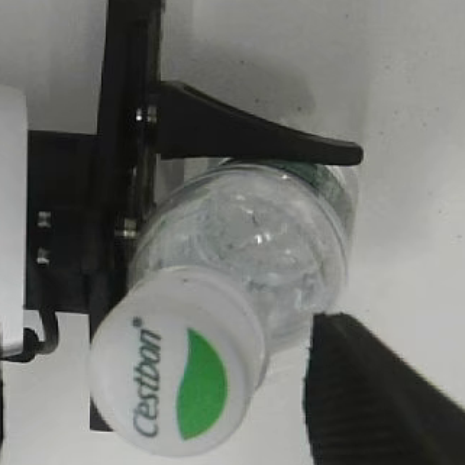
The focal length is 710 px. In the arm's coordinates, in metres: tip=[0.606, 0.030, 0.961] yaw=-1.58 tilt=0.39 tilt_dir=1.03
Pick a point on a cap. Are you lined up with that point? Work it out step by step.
Cap: pixel (183, 362)
Going straight down, the gripper lands at: (190, 324)
Error right in the image ≈ -0.001 m
Error up in the image ≈ -0.007 m
Image right, in the arm's axes = (cos(yaw), sin(yaw)) = (cos(-1.58), sin(-1.58)) = (-0.009, -1.000)
Image up, in the arm's axes = (-sin(yaw), cos(yaw)) = (1.000, -0.009)
Move = error right × image right + error up × image up = -0.001 × (-0.009, -1.000) + (-0.007) × (1.000, -0.009) = (-0.007, 0.001) m
New position = tip + move = (0.606, 0.030) + (-0.007, 0.001) = (0.599, 0.031) m
Distance to move = √((-0.007)² + 0.001²) = 0.007 m
Lined up (within 0.02 m)? 0.007 < 0.02, so yes
